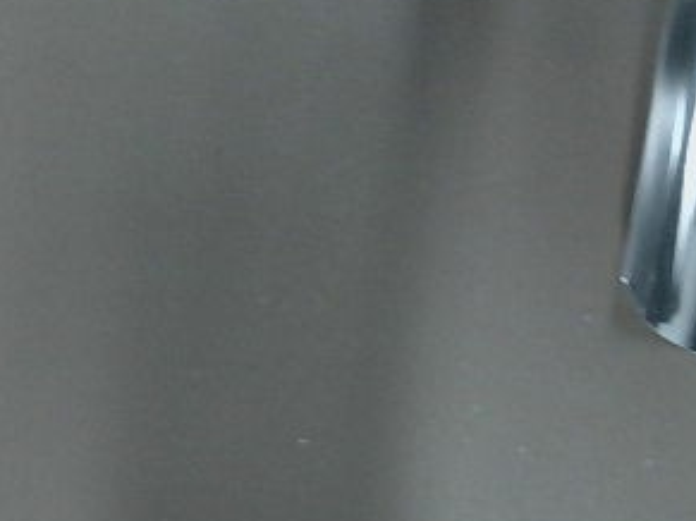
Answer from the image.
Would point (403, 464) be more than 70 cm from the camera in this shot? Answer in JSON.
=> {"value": false}
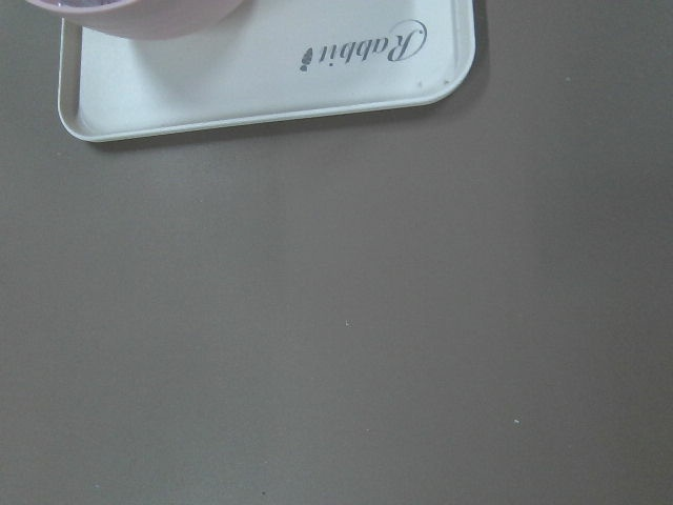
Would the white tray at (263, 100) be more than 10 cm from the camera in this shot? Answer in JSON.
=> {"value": true}
